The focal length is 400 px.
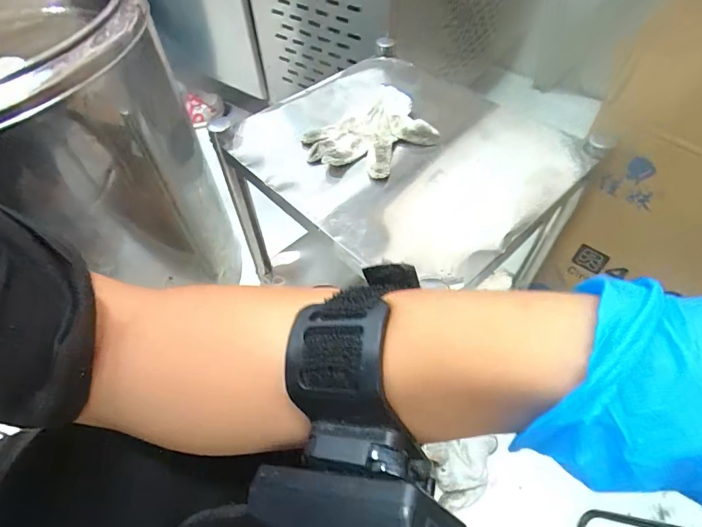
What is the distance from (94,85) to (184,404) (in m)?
0.474

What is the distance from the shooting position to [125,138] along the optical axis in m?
0.513

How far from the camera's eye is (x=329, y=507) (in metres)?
0.120

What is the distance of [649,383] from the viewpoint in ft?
0.269

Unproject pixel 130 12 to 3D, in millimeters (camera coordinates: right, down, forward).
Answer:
(-270, -307, 488)

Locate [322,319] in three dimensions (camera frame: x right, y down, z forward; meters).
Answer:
(-0.010, 0.019, 0.135)

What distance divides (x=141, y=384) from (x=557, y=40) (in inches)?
54.50

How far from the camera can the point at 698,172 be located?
17.38 inches

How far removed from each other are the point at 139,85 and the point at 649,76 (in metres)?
0.629

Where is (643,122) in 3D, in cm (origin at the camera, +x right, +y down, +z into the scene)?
(32.3, -15.6, 44.2)

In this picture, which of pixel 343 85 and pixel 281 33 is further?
pixel 281 33

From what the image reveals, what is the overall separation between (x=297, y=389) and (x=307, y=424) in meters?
0.020

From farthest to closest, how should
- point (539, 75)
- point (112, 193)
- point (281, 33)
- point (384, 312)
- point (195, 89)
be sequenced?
point (539, 75) → point (195, 89) → point (281, 33) → point (112, 193) → point (384, 312)

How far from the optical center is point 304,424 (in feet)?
0.471

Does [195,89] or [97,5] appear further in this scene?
[195,89]

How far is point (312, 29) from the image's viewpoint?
2.279 feet

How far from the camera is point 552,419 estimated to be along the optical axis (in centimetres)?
8.8

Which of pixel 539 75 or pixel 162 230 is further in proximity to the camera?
pixel 539 75

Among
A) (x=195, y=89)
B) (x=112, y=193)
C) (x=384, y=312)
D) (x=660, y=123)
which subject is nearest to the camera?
(x=384, y=312)

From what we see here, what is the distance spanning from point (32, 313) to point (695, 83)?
559 millimetres

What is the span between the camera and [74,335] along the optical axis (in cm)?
17.1

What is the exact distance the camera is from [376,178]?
472 mm
